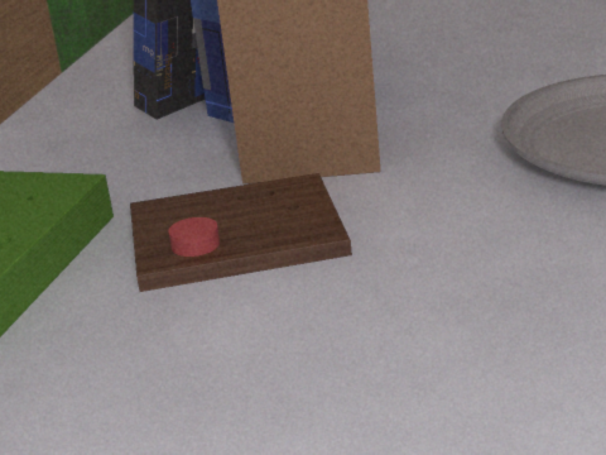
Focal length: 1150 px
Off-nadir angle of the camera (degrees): 64
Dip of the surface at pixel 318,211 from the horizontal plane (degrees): 0
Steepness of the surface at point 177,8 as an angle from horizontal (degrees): 76
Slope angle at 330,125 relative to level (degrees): 90
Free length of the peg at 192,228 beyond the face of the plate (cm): 1.1
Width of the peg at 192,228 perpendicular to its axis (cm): 2.7
